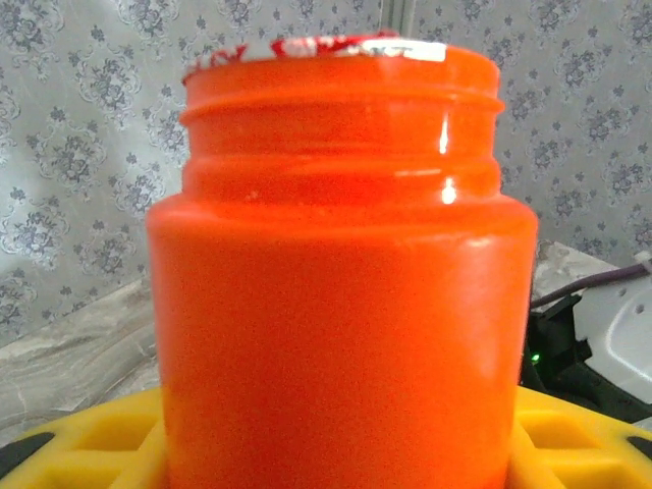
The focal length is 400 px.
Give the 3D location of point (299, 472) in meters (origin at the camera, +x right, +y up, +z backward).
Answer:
(-0.004, -0.029, -0.051)

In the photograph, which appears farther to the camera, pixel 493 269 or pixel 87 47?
pixel 87 47

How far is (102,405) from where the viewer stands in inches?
2.82

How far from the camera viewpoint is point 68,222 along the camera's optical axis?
43.7 centimetres

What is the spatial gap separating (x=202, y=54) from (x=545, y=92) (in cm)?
49.2

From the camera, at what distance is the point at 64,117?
39.4 cm

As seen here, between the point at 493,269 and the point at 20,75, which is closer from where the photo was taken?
the point at 493,269

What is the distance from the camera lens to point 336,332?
0.153ft

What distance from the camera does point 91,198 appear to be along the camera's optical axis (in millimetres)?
444

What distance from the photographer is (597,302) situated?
247mm

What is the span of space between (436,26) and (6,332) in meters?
0.738

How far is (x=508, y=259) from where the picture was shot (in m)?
0.051

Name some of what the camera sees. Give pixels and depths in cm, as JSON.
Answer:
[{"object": "foil seal", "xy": [336, 47], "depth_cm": 4.6}]

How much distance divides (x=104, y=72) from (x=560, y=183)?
64.9 cm

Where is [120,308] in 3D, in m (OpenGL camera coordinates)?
(-0.247, -0.074, -0.467)

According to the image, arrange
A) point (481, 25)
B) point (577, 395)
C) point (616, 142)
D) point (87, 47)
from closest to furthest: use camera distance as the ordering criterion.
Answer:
point (577, 395) < point (87, 47) < point (616, 142) < point (481, 25)

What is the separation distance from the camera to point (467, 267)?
0.156 ft

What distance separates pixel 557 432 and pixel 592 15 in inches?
25.36
